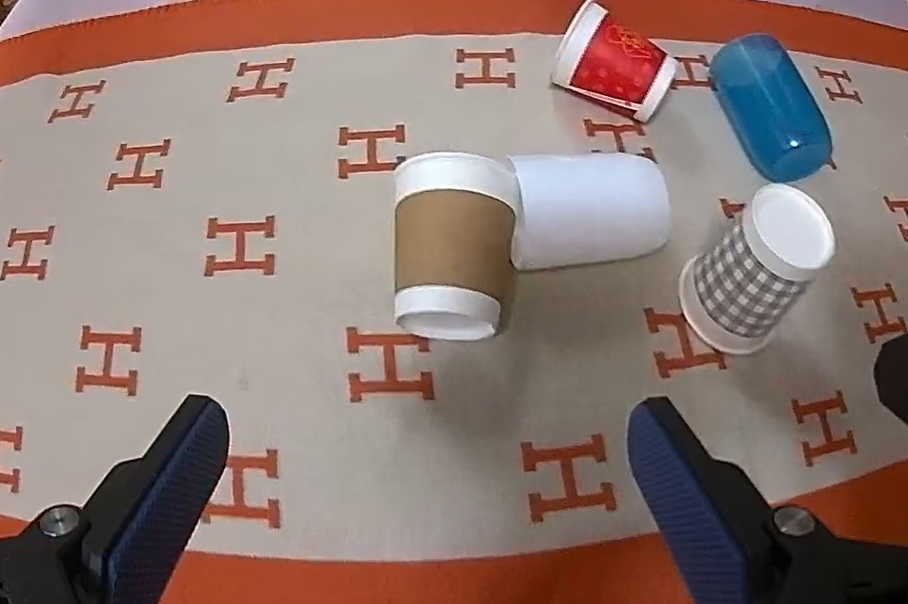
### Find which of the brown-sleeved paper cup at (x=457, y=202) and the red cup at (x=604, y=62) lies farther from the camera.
The red cup, it's more distant.

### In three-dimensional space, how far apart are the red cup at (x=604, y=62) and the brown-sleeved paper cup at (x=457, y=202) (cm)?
Best guess: 17 centimetres.

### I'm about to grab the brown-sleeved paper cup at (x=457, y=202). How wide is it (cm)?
6 centimetres, roughly.

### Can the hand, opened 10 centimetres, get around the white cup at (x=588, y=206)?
yes

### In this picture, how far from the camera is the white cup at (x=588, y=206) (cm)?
Close to 31 centimetres.

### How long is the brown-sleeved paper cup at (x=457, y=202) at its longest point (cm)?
Around 10 centimetres, longest side.

